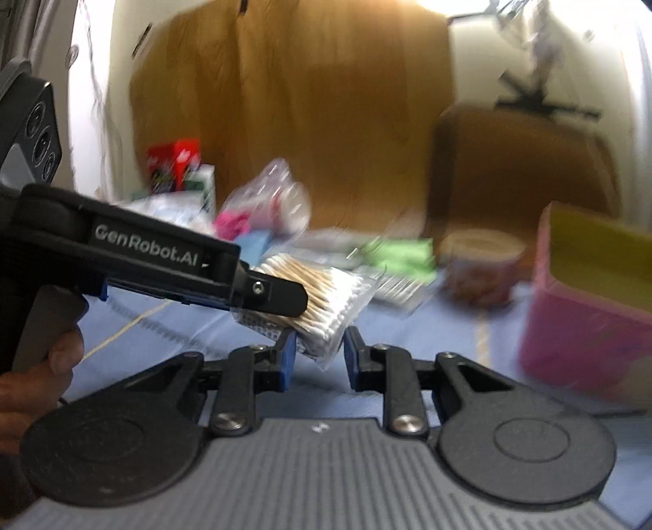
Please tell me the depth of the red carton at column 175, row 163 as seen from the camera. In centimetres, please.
52.3
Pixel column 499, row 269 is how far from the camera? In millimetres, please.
245
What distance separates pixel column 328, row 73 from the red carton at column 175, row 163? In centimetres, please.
33.6
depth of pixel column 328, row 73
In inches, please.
19.1
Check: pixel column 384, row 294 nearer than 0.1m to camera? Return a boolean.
False
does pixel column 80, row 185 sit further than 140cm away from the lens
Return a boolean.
False
